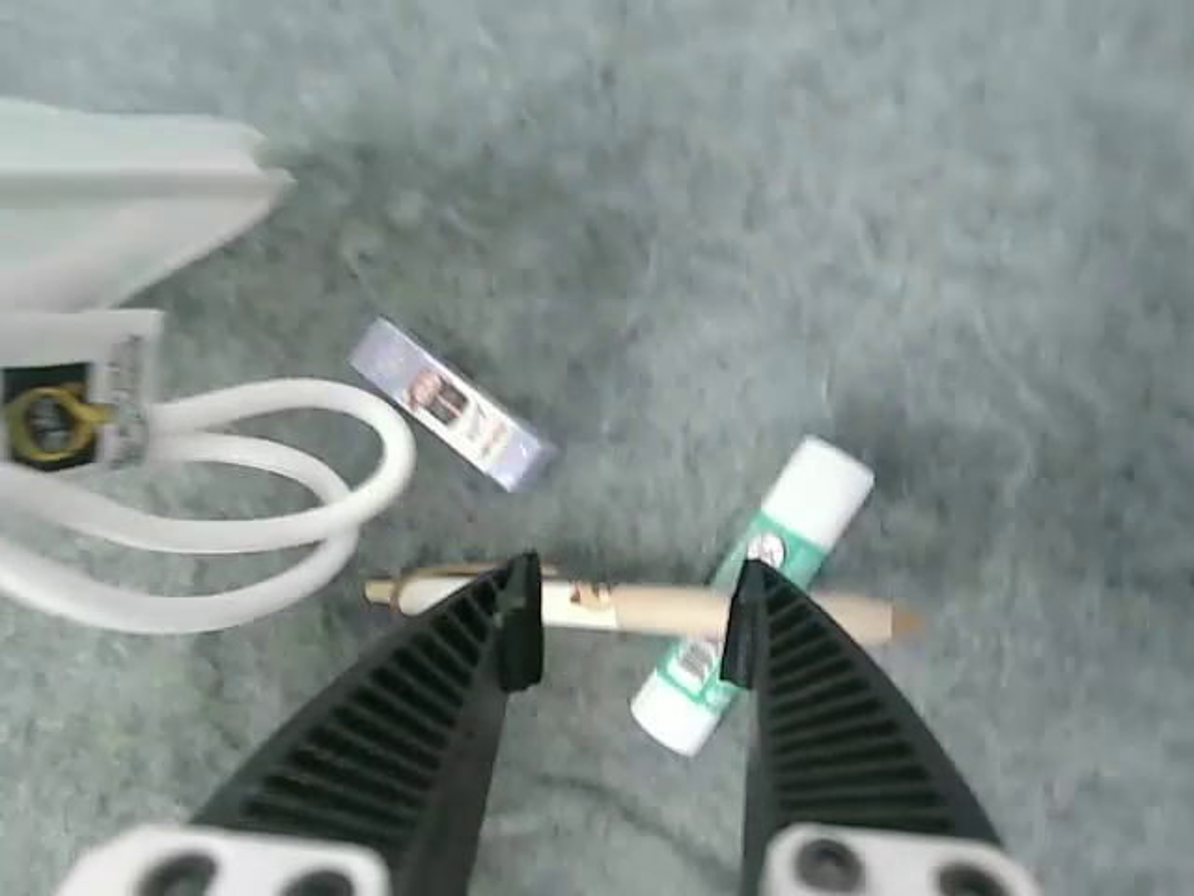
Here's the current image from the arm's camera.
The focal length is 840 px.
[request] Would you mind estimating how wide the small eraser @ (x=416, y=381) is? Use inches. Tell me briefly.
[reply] To grasp the small eraser @ (x=416, y=381), the gripper must open about 0.7 in.
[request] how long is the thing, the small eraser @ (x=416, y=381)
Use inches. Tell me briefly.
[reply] The physical length of the small eraser @ (x=416, y=381) comes to roughly 2.5 in.
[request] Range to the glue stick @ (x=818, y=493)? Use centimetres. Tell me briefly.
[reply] The estimated depth of the glue stick @ (x=818, y=493) from the camera is 19.9 cm.
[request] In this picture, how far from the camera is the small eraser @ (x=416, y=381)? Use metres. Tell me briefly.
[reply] In this image, the depth of the small eraser @ (x=416, y=381) is roughly 0.228 m.
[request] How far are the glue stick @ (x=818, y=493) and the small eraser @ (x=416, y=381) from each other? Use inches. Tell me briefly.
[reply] The glue stick @ (x=818, y=493) and the small eraser @ (x=416, y=381) are 4.3 in apart.
